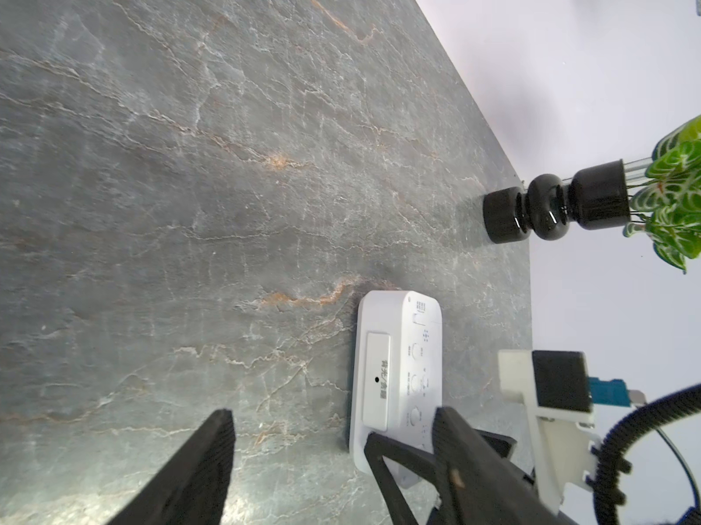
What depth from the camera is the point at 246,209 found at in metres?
0.204

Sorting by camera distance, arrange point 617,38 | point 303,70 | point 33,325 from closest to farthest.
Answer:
point 33,325
point 303,70
point 617,38

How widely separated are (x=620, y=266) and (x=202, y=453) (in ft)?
2.777

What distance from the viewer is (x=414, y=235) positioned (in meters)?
0.366

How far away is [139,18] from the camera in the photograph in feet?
0.538

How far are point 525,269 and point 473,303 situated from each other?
0.312 metres

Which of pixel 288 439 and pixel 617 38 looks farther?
pixel 617 38

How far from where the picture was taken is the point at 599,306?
66.4 centimetres

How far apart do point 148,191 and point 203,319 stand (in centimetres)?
7.6

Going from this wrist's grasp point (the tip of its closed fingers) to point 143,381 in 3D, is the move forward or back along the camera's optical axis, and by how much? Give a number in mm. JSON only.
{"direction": "forward", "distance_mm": 54}

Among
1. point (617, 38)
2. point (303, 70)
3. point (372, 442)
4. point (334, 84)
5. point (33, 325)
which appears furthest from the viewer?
point (617, 38)

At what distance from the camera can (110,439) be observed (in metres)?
0.137

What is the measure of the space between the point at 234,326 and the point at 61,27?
17.5 cm

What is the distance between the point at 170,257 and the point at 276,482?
0.158 meters

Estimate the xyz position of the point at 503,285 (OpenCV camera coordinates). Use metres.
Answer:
(0.286, 0.040, 0.586)

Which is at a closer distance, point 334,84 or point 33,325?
point 33,325

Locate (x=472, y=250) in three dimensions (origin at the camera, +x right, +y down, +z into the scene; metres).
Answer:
(0.192, -0.019, 0.493)

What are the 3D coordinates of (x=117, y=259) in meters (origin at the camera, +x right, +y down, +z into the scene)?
(-0.123, -0.001, 0.146)

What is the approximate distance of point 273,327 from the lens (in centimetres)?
21.0

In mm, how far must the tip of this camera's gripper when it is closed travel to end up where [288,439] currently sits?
140

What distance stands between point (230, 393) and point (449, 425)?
0.478 feet

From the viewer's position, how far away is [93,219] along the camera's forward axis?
0.140m

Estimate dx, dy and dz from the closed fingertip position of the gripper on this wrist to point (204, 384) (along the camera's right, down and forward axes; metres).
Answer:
(-0.081, 0.019, 0.076)

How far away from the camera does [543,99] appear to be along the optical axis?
59.5 cm

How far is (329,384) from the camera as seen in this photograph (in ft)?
0.797

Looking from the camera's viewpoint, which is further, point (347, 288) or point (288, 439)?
point (347, 288)

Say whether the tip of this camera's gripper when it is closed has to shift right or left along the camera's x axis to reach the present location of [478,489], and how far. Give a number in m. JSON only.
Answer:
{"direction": "right", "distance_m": 0.037}
